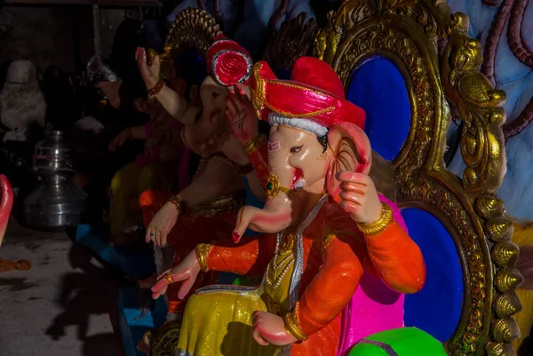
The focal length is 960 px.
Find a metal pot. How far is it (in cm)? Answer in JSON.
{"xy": [54, 187], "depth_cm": 441.6}
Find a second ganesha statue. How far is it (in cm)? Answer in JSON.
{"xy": [211, 174], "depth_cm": 281.9}
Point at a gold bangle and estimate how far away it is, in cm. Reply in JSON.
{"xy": [294, 325], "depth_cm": 209.3}
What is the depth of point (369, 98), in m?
2.39
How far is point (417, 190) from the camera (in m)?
2.25
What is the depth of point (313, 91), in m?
2.14
